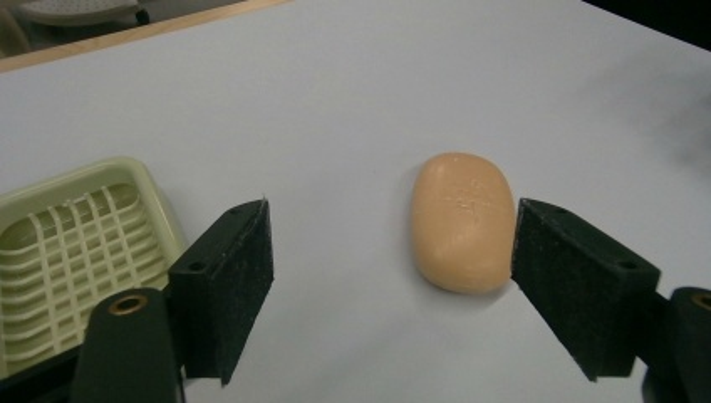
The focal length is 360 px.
**Question:** What's the depth to the orange oval soap bar at pixel <465, 224>?
**Answer:** 7.3 inches.

**Question:** From where this photo was taken, how far away is pixel <401, 126>?
**Answer:** 10.6 inches.

**Question:** How far is the pale green slatted soap dish at pixel <74, 240> from where the picture was taken?
**Answer:** 7.4 inches.

**Question:** What depth would a depth sensor at the camera report for pixel <284, 56>?
**Answer:** 13.0 inches.

**Question:** Using depth, how far is the orange oval soap bar at pixel <465, 224> from the pale green slatted soap dish at pixel <74, 240>?
**Answer:** 8.0 inches.

**Question:** I need to know: is pixel <285, 308> nearer the camera than pixel <460, 19> is?
**Answer:** Yes.

**Question:** In this picture, how far from the camera is pixel <155, 146>?
**Answer:** 9.9 inches.

